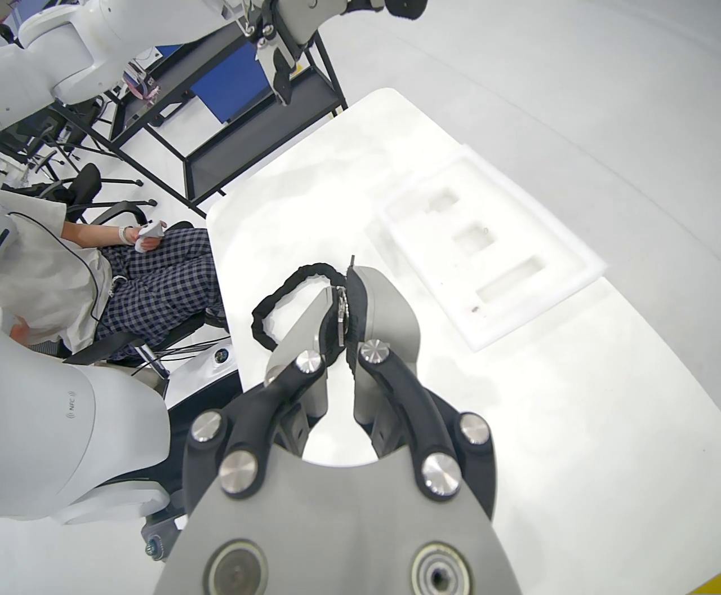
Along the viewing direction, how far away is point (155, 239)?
Point (155, 239) sits about 84.0 centimeters away.

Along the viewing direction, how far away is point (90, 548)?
Point (90, 548) sits about 126.4 centimeters away.

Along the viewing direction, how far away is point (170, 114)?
Point (170, 114) sits about 265.6 centimeters away.

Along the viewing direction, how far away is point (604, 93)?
Point (604, 93) sits about 110.0 centimeters away.

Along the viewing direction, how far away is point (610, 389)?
Point (610, 389) sits about 31.1 centimeters away.

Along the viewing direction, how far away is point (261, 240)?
Point (261, 240) sits about 62.3 centimeters away.

